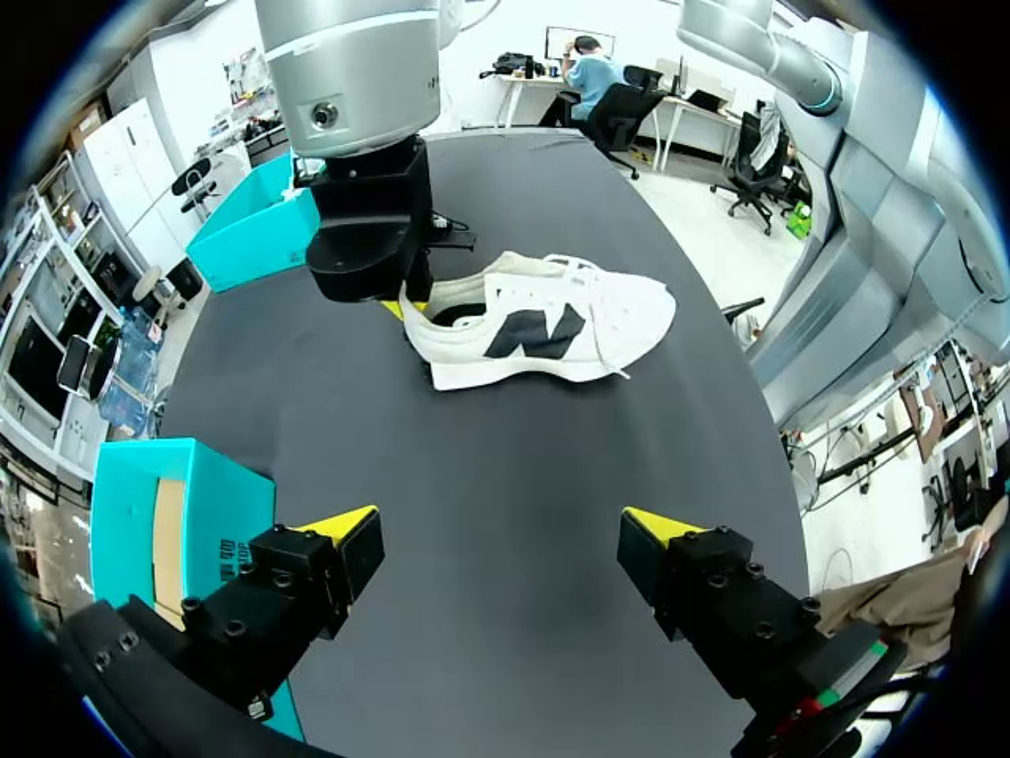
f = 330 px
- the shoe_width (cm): 11.9
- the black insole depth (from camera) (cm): 36.3
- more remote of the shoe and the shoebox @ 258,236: shoebox
